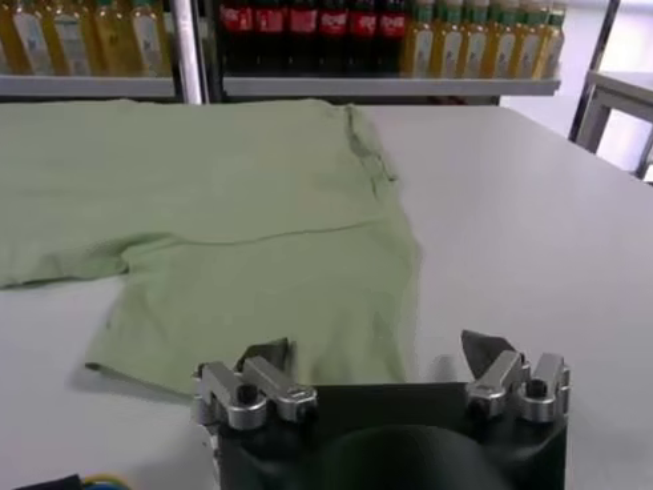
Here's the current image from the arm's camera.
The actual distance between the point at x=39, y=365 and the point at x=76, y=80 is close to 92.9 centimetres.
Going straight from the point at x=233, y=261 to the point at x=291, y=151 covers 20.5 centimetres.
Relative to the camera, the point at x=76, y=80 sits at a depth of 97.5 centimetres.
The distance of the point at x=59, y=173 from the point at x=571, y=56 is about 193.5 centimetres.
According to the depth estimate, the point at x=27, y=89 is 97.3 centimetres from the camera.
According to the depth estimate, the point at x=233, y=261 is 30.0 centimetres from the camera.
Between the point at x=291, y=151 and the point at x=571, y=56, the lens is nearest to the point at x=291, y=151.
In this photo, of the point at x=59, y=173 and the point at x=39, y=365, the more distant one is the point at x=59, y=173.
